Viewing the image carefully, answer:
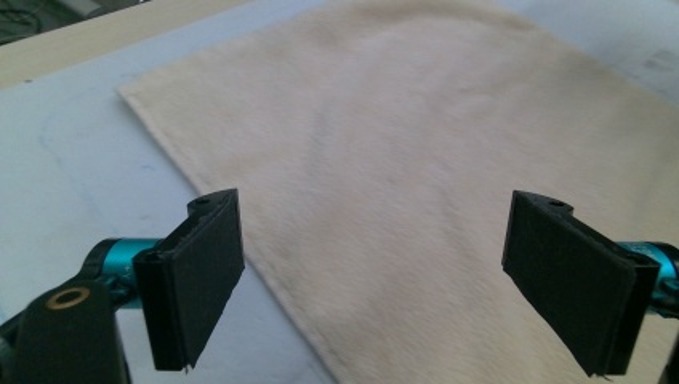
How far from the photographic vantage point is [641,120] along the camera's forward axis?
0.944 feet

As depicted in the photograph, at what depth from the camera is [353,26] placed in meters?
0.31

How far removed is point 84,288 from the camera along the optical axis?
0.06 metres

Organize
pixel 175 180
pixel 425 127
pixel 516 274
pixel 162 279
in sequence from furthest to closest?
pixel 425 127
pixel 175 180
pixel 516 274
pixel 162 279

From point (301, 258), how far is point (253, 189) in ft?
0.17

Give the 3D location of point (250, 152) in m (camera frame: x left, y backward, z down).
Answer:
(0.057, -0.223, -0.025)

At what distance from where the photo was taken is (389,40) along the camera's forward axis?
1.003 feet

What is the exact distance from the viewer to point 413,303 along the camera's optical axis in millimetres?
183

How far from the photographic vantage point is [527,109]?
277 mm

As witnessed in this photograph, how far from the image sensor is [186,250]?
69 mm

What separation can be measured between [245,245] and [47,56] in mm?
214

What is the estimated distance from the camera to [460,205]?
21.9 centimetres

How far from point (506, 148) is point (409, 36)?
13.9 centimetres

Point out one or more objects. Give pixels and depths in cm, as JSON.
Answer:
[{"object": "towel", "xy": [401, 160], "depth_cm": 23.3}]

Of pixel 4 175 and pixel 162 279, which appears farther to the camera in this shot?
pixel 4 175

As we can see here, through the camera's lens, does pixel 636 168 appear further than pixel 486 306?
Yes

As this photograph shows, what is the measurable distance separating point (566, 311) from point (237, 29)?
0.987 feet

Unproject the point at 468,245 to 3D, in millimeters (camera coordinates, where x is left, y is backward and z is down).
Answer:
(-76, -205, 32)
